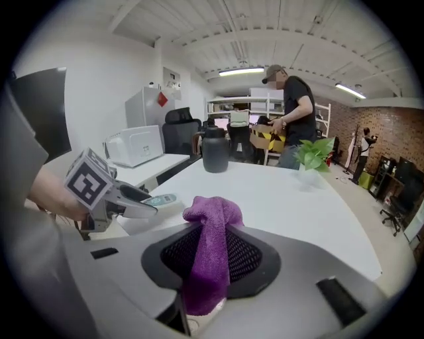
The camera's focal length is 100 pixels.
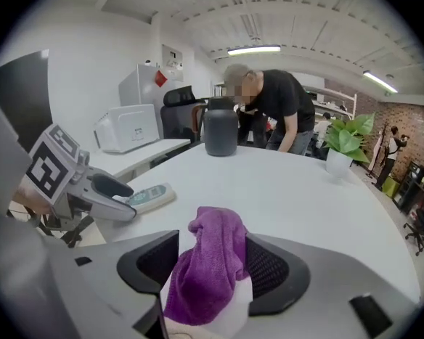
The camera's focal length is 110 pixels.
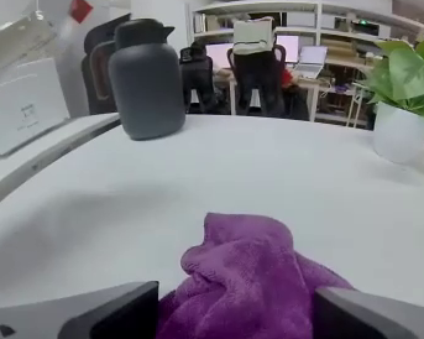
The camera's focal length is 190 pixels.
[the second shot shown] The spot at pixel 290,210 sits 0.17m from the camera.
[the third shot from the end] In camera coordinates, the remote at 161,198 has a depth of 0.23m.
